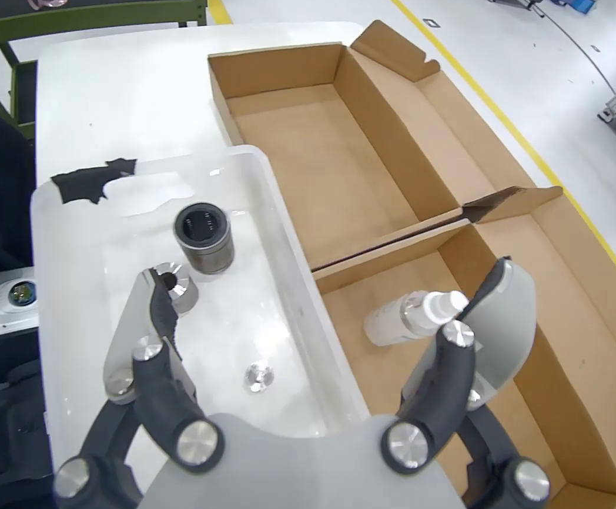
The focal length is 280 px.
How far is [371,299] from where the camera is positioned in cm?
33.0

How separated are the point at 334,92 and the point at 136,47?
33.2 cm

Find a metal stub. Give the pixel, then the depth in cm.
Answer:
(181, 289), 25.6 cm

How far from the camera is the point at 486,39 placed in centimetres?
188.2

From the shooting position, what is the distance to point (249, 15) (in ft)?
4.846

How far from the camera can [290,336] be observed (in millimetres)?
302

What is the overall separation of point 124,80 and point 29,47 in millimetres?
1232

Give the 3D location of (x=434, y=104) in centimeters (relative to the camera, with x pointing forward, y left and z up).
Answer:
(51.4, -23.9, 28.8)

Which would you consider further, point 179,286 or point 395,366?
point 395,366

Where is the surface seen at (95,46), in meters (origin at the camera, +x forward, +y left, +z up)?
(0.426, 0.344, 0.336)

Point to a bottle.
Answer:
[401, 322]

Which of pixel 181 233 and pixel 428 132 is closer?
pixel 181 233

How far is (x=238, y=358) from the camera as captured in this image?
0.942 ft

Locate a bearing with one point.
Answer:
[206, 240]

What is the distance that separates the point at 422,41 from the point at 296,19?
31.93 inches

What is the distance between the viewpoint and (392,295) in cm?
33.6

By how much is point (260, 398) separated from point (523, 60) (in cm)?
276.9

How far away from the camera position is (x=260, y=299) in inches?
12.32

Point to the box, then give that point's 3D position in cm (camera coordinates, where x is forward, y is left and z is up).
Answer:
(566,328), at (30.0, -29.7, -8.5)

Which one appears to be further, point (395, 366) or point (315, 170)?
point (315, 170)

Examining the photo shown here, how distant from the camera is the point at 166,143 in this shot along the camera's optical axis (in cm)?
37.4
